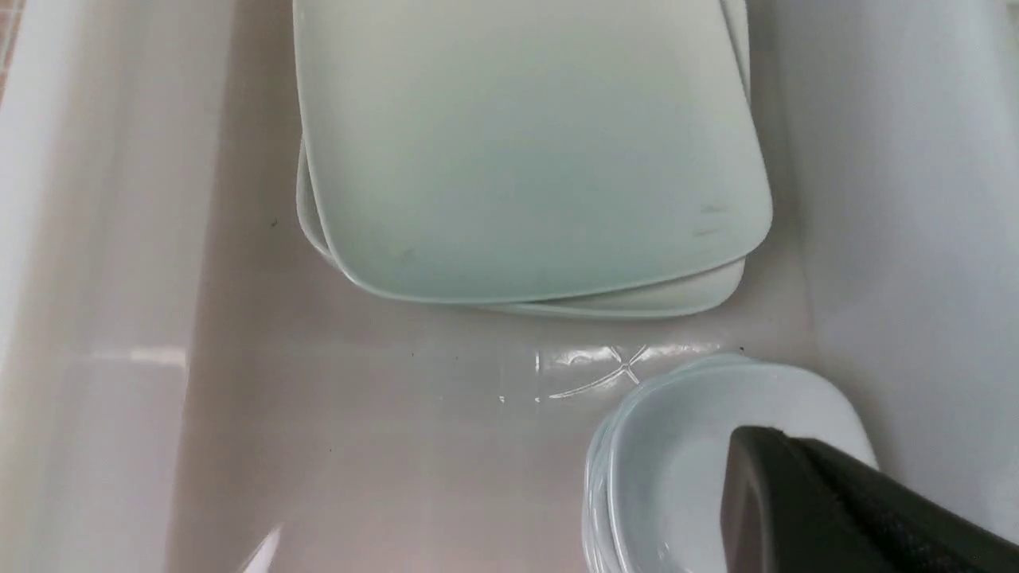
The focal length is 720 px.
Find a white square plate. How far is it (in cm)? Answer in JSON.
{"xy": [526, 143], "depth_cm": 40.0}
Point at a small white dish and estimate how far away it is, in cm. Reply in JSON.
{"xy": [676, 477], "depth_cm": 33.5}
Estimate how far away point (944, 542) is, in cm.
7.4
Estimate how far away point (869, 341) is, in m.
0.366
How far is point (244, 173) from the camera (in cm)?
39.7
